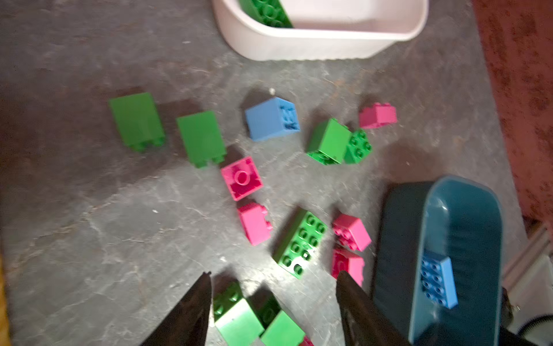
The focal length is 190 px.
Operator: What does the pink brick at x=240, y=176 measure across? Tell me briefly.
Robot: Around 33 mm across.
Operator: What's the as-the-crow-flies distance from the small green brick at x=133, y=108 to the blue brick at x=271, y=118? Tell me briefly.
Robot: 122 mm
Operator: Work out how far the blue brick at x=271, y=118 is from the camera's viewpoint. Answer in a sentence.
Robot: The camera is 193 mm from the blue brick at x=271, y=118.
